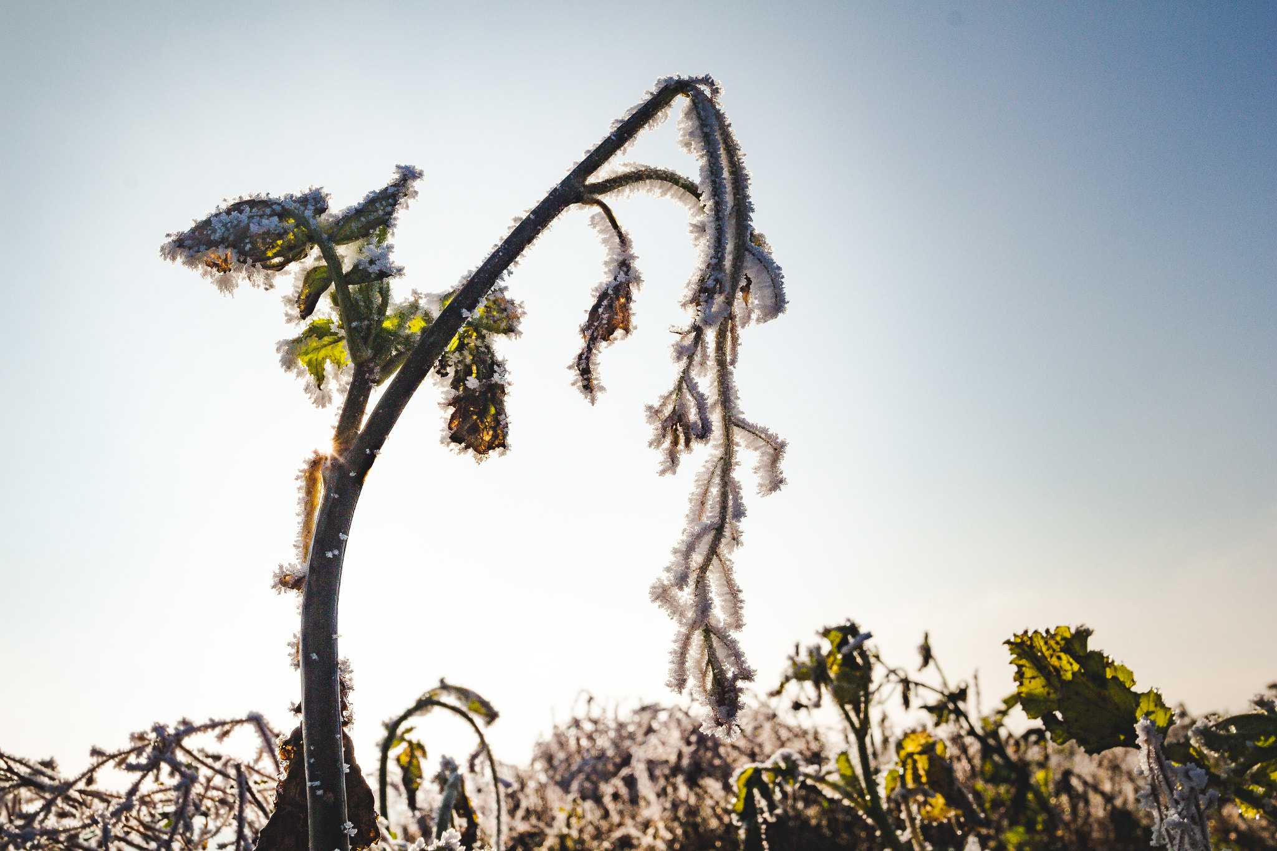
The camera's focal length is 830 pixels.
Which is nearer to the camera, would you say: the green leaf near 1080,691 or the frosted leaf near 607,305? frosted leaf
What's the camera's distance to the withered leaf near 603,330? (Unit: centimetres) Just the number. 33
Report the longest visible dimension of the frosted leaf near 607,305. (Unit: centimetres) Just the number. 8
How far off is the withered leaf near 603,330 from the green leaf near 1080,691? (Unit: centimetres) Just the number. 30
